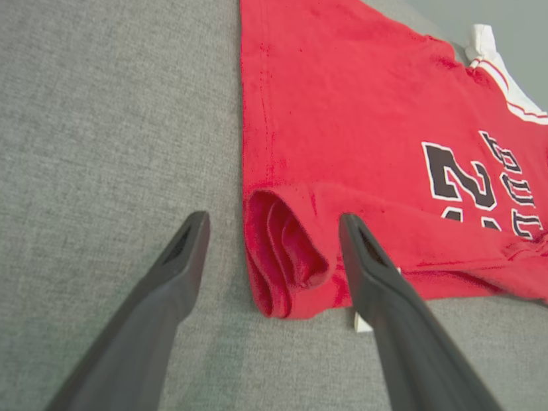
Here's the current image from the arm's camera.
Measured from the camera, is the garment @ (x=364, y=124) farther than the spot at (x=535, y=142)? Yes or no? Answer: no
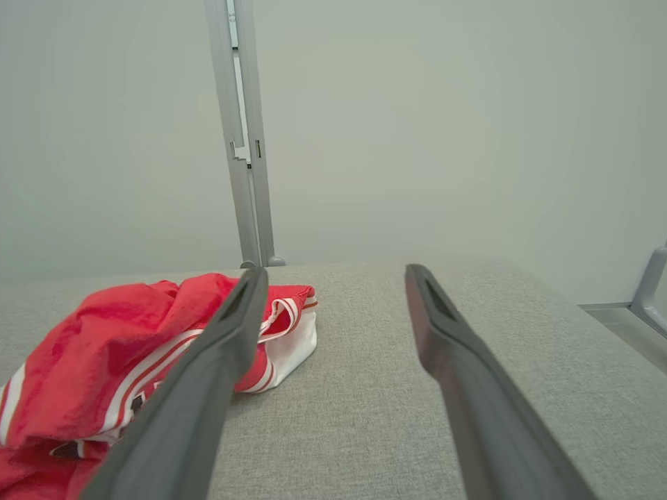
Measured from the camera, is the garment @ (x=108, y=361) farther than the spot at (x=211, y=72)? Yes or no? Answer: no
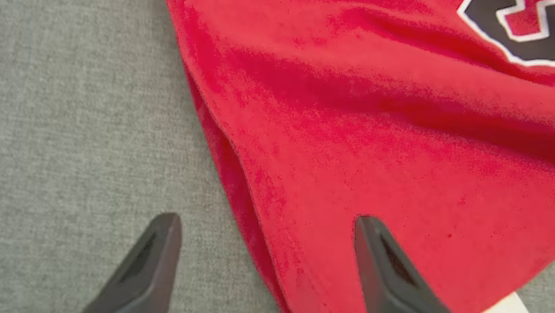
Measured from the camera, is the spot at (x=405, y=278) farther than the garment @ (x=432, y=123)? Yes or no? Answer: no
